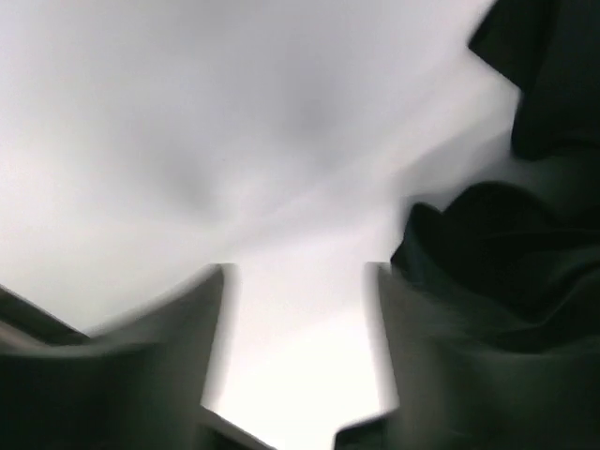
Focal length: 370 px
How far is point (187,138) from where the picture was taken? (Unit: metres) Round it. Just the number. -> 0.14
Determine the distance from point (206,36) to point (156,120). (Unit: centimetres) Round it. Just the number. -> 3
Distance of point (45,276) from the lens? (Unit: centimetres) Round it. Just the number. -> 16
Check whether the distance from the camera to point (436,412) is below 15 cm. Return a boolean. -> True
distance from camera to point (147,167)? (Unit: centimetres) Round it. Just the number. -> 14
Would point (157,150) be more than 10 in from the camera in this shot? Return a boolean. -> False
